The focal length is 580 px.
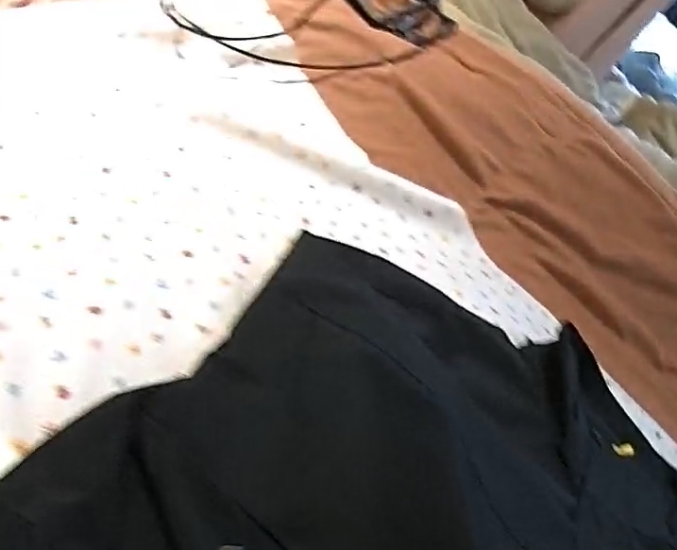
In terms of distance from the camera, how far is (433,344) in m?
0.406

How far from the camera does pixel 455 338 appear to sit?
0.424m

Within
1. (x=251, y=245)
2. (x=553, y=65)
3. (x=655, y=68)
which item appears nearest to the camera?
(x=251, y=245)

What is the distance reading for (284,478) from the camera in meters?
0.256

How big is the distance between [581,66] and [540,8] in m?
0.298

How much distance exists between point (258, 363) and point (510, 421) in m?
0.192

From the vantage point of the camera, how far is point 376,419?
0.315m

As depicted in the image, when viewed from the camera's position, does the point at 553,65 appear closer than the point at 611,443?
No

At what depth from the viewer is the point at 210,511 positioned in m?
0.226

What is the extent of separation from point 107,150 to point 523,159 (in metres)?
0.446

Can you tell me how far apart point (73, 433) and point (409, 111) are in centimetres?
48.3

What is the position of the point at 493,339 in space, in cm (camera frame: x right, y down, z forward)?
(12.1, 5.0, 44.3)

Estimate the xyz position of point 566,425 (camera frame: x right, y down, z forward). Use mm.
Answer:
(171, 112, 405)

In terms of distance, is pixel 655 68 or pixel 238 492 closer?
pixel 238 492

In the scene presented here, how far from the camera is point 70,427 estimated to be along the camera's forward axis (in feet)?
0.703

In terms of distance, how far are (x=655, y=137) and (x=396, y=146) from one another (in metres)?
0.621

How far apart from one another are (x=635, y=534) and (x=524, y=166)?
41.3 cm

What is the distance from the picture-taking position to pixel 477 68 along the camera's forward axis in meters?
0.653

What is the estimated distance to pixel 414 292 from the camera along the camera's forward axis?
0.433 meters

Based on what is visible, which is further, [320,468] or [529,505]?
[529,505]

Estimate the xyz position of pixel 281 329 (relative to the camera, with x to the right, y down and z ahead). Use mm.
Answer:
(-32, 30, 328)

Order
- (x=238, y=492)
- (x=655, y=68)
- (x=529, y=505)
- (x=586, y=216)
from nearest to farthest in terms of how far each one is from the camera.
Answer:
(x=238, y=492) → (x=529, y=505) → (x=586, y=216) → (x=655, y=68)

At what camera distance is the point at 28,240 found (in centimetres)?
29.0
